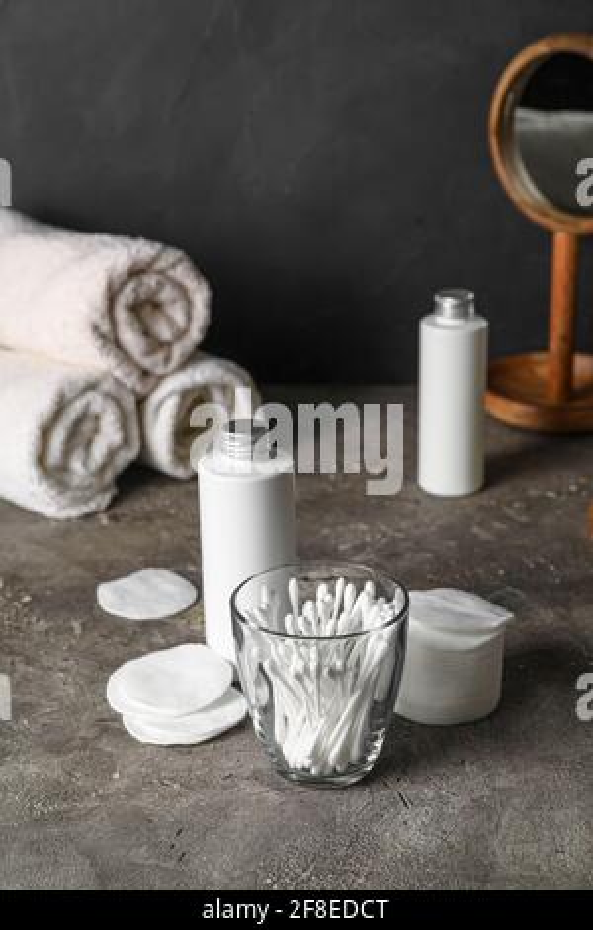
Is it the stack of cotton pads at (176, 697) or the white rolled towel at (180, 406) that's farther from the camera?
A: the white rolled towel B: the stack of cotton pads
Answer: A
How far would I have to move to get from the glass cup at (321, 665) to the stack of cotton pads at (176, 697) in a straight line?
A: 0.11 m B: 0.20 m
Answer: A
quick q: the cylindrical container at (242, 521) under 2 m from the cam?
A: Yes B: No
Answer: A
